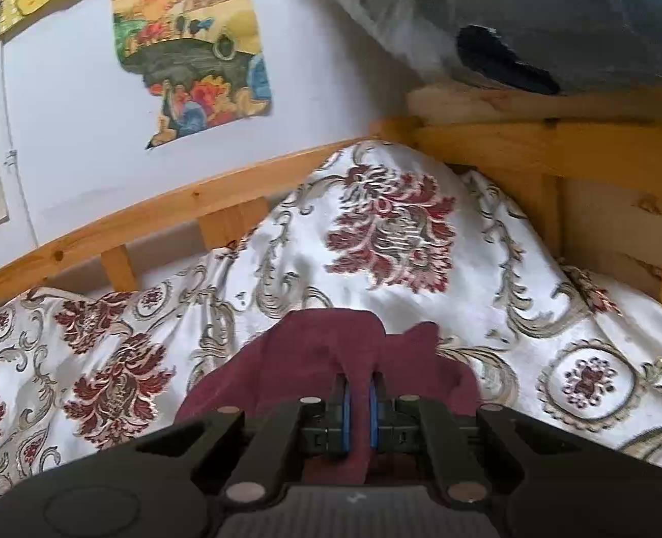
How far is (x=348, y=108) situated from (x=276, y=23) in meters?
0.214

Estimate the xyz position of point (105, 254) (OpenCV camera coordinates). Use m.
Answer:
(-0.389, -0.030, 0.566)

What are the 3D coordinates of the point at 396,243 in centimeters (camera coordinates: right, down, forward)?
(6.9, -2.8, 39.3)

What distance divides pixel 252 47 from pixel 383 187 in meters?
0.393

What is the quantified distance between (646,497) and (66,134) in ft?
2.654

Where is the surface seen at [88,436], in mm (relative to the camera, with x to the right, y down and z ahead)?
(-277, 180, 328)

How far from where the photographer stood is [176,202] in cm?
57.0

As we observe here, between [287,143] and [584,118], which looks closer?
[584,118]

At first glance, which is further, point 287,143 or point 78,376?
point 287,143

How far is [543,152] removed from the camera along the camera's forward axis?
0.308m

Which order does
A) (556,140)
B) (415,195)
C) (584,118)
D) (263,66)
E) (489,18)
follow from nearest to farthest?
(489,18), (584,118), (556,140), (415,195), (263,66)

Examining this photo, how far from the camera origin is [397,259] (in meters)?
0.382

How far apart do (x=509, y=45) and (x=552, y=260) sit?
0.185 meters

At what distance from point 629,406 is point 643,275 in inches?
6.90

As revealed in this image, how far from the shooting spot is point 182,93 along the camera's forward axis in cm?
58.3

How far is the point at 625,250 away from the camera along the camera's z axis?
26.4 centimetres

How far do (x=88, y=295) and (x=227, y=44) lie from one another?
0.512 m

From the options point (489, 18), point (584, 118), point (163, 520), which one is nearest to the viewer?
point (163, 520)

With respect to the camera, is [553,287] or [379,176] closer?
[553,287]

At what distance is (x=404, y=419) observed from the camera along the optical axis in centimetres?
8.9

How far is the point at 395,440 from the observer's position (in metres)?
0.084

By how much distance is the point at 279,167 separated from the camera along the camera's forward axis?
0.587m

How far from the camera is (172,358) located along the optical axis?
1.256 ft
